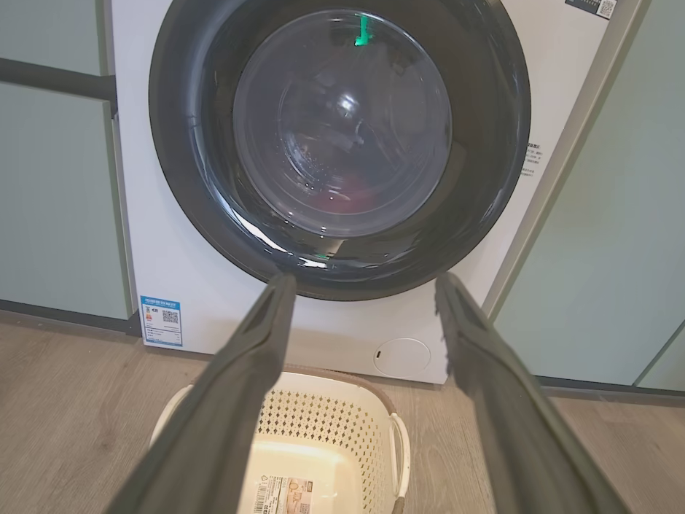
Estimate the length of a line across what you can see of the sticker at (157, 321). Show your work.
True span ~ 7.1 cm
Edges: (142, 321), (180, 321)
Apparent span = 180 - 142 = 38 px
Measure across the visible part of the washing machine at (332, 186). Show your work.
True span ~ 61.4 cm
Edges: (123, 186), (535, 186)
Apparent span = 535 - 123 = 412 px
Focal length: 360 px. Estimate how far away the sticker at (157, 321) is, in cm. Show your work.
Depth = focal length * true span / apparent span = 360 * 7.1 / 38 = 67.3 cm
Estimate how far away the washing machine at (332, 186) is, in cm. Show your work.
Depth = focal length * true span / apparent span = 360 * 61.4 / 412 = 53.7 cm
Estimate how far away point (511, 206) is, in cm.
54.8
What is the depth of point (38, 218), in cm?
54.6
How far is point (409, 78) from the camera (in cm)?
46.4
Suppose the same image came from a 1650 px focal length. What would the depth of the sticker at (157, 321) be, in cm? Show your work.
Depth = focal length * true span / apparent span = 1650 * 7.1 / 38 = 308.3 cm
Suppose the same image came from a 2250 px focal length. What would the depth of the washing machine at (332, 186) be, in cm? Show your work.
Depth = focal length * true span / apparent span = 2250 * 61.4 / 412 = 335.3 cm
